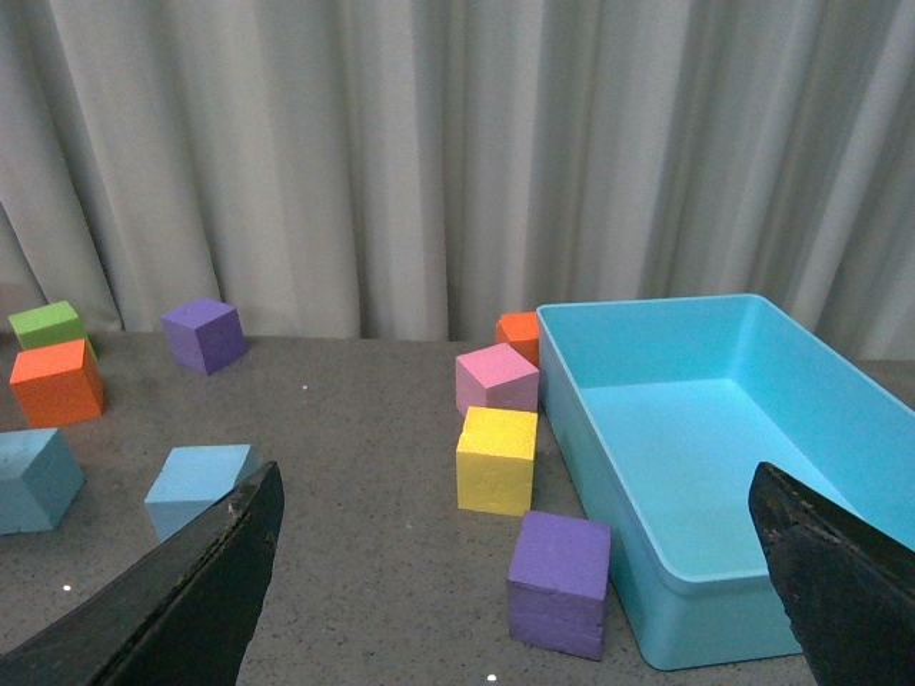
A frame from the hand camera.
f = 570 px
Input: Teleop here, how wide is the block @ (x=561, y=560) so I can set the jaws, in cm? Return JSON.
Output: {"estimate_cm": 5.8}
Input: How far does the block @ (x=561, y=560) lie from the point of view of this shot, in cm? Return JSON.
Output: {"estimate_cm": 34.8}
